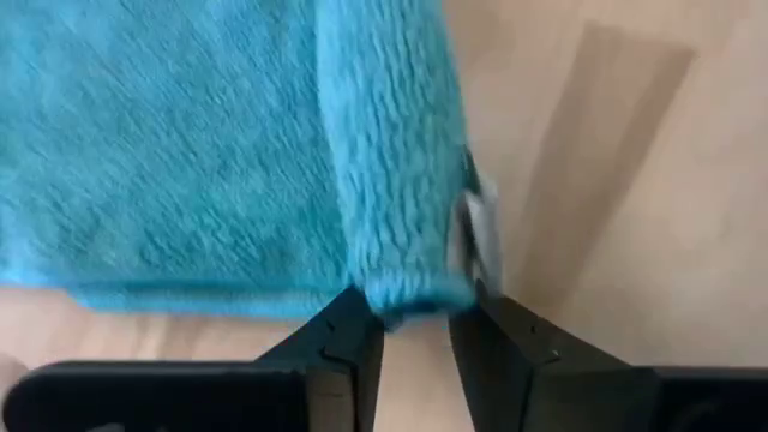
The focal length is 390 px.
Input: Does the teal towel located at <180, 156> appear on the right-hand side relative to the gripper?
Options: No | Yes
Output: No
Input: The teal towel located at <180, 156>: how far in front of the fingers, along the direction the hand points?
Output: 3 centimeters.
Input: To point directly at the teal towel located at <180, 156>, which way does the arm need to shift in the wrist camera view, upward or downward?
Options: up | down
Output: up
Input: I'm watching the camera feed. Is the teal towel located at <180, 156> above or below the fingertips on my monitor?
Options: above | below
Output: above
